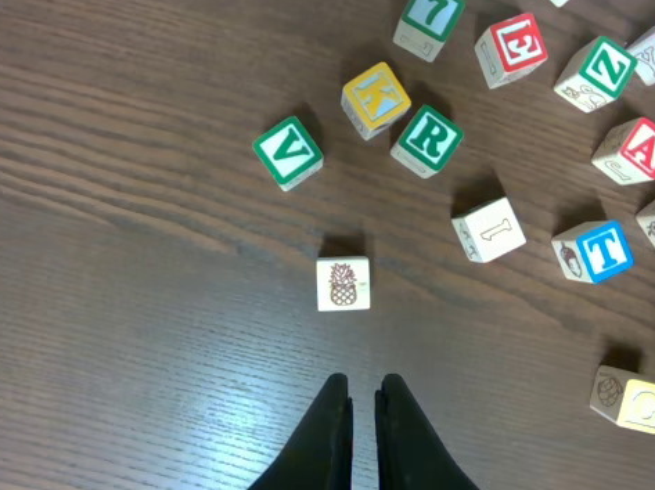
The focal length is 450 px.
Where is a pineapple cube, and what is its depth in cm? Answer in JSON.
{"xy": [344, 273], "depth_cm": 25.8}
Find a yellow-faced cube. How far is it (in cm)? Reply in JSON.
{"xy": [377, 103], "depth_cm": 25.8}
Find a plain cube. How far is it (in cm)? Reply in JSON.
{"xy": [488, 226], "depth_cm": 26.5}
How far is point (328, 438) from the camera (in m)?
0.07
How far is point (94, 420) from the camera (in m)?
0.28
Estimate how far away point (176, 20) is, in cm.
27.8
